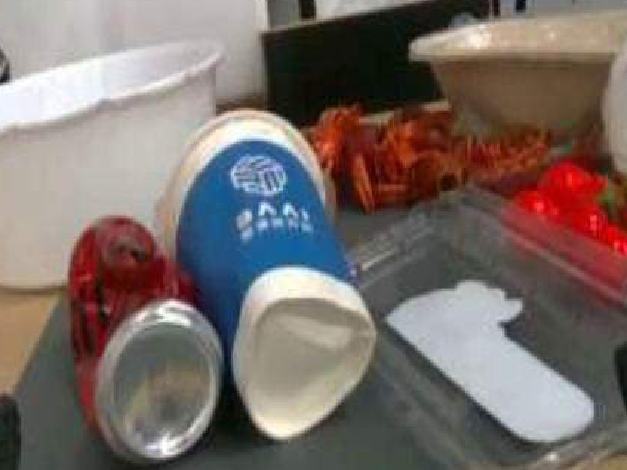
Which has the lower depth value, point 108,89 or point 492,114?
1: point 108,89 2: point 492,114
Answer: 2
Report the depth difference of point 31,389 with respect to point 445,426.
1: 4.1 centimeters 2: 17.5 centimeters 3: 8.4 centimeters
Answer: 3
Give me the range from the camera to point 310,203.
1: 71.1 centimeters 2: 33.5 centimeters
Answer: 2
